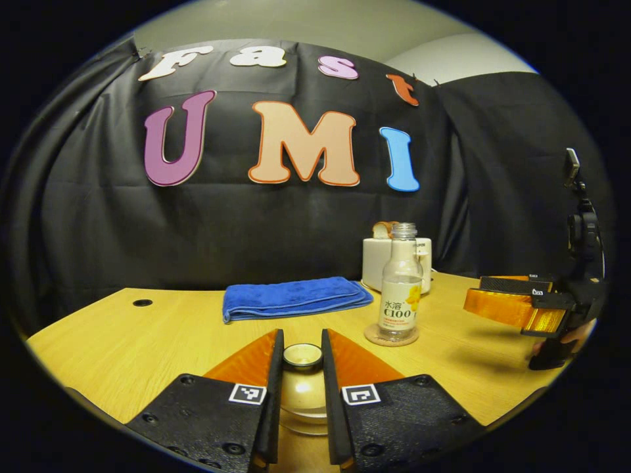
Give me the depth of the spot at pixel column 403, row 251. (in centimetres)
Roughly 26.6 centimetres
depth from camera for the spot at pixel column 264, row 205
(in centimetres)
Roughly 55.3 centimetres
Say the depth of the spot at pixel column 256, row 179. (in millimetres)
Roughly 527 millimetres
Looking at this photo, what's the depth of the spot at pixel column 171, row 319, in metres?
Roughly 0.313 metres
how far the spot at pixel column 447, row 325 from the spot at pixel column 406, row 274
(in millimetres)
Roughly 169 millimetres
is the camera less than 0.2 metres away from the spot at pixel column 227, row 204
Nope
